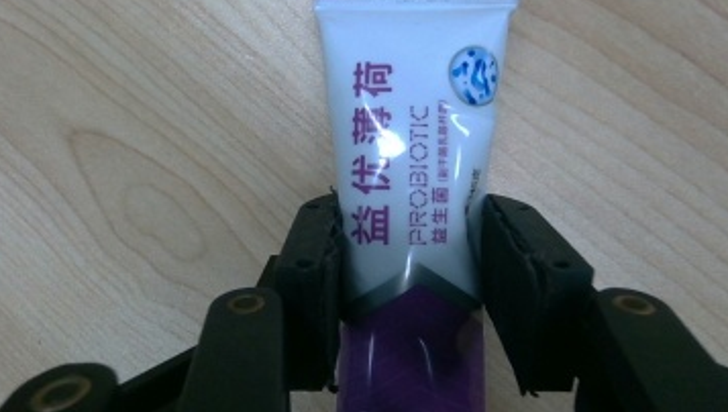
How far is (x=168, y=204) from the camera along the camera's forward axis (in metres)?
0.11

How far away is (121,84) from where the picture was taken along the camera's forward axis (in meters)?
0.11

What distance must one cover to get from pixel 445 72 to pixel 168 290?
86mm

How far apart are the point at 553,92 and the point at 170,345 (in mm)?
116

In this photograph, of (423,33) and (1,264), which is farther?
(1,264)

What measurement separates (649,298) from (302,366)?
5.5 cm

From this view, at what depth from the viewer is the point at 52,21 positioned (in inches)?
4.38

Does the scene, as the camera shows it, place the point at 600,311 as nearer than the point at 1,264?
Yes

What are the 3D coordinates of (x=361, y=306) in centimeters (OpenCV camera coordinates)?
(0.0, 1.9, 8.3)

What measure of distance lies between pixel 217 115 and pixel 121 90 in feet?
0.08

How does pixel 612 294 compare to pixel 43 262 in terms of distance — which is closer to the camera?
pixel 612 294

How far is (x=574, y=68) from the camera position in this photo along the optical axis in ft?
0.35

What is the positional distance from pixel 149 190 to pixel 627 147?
120mm

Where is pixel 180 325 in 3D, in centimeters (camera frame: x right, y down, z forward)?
(-4.6, 3.0, 11.4)

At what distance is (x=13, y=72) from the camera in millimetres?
112

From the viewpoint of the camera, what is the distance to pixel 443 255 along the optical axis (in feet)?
0.27

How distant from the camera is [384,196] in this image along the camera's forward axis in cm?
8.2

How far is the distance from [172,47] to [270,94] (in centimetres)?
2.7

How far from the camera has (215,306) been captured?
0.216ft

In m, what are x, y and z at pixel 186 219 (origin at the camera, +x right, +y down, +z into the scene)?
(-0.044, 0.003, 0.112)

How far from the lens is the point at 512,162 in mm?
109
